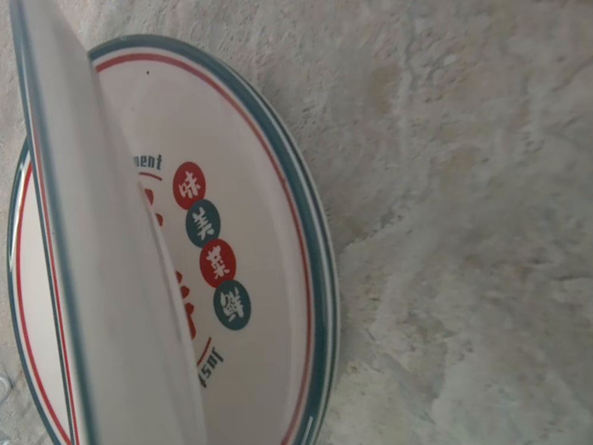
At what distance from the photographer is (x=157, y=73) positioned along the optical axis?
0.14m

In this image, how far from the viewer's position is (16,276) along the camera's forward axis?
7.58 inches

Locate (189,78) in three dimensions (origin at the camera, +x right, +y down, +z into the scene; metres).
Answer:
(-0.037, -0.046, 0.135)

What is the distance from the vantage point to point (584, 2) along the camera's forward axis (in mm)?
122

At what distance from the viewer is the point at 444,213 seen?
0.14m

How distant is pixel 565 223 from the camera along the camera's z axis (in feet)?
0.41

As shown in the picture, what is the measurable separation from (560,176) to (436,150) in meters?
0.03

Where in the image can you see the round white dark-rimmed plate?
[117,322]

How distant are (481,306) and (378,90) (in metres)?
0.07

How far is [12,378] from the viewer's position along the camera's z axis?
0.867ft

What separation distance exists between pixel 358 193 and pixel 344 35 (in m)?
0.05

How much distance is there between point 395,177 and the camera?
0.14 m

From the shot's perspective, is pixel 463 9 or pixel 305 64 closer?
pixel 463 9

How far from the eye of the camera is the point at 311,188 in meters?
0.12

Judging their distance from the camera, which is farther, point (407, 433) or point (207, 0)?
point (207, 0)

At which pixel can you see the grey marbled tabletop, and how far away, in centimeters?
(515, 198), 12.8 centimeters

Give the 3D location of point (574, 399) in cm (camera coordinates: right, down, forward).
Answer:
(6.7, 4.3, 12.3)

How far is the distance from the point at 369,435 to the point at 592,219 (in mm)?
86

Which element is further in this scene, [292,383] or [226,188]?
[226,188]
